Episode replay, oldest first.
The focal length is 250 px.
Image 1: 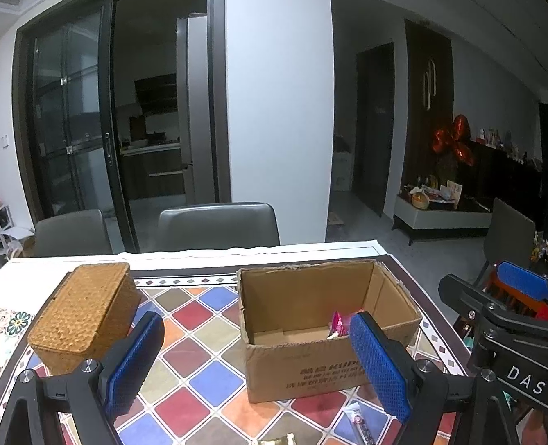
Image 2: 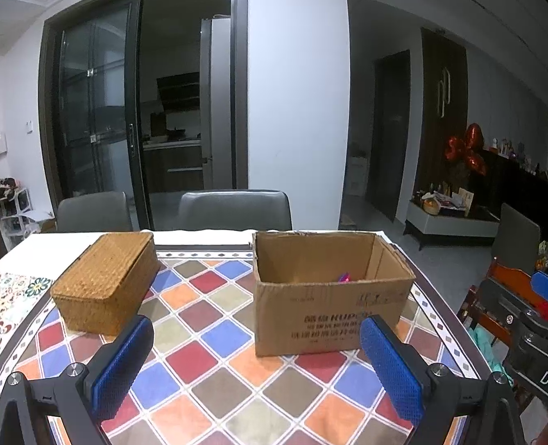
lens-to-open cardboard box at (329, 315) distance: 32 cm
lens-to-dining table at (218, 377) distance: 32 cm
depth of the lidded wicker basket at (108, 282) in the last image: 37 cm
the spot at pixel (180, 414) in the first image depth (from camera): 27 cm
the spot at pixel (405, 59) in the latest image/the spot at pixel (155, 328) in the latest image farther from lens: The spot at pixel (405, 59) in the latest image
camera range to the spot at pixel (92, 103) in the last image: 127 cm
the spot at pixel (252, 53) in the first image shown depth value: 112 cm
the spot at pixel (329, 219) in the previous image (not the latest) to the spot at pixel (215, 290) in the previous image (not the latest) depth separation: 156 cm
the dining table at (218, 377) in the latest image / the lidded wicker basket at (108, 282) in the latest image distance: 25 cm
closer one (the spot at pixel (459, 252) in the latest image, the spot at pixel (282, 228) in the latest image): The spot at pixel (282, 228) in the latest image
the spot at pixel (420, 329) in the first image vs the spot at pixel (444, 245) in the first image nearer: The spot at pixel (420, 329) in the first image
